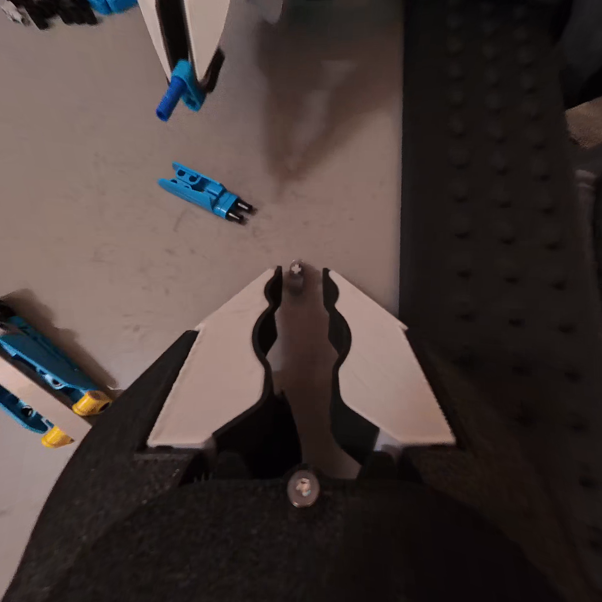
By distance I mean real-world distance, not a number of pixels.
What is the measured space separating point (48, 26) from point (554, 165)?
344 millimetres

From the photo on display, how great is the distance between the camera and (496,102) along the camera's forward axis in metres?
0.172

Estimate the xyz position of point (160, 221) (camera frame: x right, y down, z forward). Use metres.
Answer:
(-0.081, -0.046, 0.171)

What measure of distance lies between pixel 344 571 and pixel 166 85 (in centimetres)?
26.0

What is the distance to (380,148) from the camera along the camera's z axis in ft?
0.614

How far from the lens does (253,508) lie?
50 millimetres

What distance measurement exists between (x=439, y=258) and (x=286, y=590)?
142 mm

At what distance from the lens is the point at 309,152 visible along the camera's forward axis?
0.185 meters

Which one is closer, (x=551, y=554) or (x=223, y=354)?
(x=551, y=554)

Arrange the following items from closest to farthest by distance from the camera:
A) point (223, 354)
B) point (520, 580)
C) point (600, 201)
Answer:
1. point (520, 580)
2. point (223, 354)
3. point (600, 201)

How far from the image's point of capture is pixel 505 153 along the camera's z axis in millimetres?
162

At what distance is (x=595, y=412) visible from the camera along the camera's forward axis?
12.5 cm

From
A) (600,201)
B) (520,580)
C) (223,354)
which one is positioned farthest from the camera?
(600,201)

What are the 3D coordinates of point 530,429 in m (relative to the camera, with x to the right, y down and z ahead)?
(0.098, 0.054, 0.123)

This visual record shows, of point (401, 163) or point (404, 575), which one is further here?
point (401, 163)

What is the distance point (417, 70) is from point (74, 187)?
0.739ft

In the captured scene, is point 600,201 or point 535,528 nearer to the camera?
point 535,528

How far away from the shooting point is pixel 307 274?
0.163 m

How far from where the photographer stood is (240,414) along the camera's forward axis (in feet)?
0.225

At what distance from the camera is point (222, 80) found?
0.656 ft

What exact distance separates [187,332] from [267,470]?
0.274 ft

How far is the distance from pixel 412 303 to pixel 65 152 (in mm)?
224

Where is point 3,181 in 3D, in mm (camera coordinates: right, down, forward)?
(-175, -71, 176)
